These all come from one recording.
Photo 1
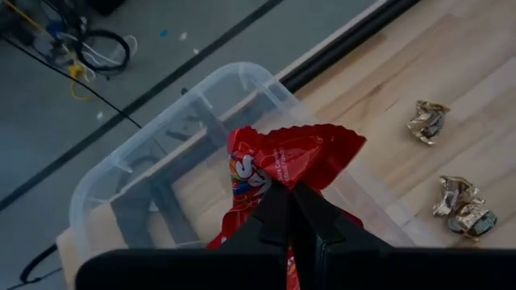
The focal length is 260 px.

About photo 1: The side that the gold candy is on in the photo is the right.
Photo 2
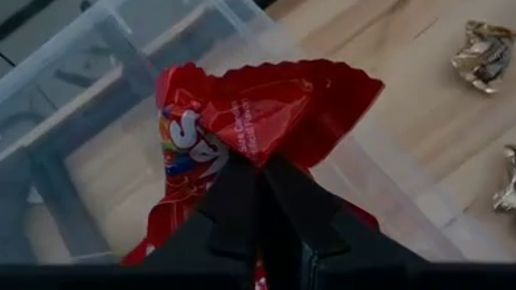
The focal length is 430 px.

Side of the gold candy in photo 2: right.
